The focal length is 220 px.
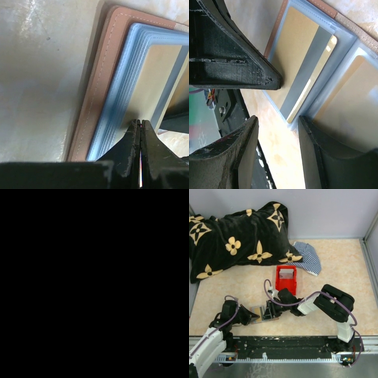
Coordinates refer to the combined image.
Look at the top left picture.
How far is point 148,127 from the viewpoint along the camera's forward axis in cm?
12.2

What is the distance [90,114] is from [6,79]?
47 mm

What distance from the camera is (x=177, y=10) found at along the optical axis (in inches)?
5.30

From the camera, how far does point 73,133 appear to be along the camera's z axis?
0.134 metres

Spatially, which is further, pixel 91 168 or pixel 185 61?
pixel 185 61

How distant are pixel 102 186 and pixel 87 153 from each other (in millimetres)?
111

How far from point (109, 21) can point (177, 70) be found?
0.258ft

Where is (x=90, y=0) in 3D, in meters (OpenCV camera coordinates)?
(-0.001, -0.041, 0.097)

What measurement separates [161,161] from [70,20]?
2.68 inches

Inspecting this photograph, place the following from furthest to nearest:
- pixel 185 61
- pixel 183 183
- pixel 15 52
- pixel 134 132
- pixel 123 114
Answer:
1. pixel 185 61
2. pixel 123 114
3. pixel 134 132
4. pixel 15 52
5. pixel 183 183

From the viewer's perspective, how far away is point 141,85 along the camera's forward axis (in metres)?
0.134

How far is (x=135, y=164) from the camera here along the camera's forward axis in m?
0.074

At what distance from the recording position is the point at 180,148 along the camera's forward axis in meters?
0.284

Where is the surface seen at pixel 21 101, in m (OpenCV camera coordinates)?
(-0.031, 0.003, 0.103)

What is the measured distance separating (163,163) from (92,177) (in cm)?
4.9

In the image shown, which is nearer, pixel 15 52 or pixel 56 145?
pixel 15 52

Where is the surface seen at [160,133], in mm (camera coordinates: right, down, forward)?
(65, 39, 206)

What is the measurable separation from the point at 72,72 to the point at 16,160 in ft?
0.170

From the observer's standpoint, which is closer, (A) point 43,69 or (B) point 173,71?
(A) point 43,69

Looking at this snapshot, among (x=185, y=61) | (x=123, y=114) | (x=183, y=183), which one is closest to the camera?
(x=183, y=183)

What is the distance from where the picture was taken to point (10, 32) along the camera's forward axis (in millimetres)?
86

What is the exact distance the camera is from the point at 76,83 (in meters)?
0.115

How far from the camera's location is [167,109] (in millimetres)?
181
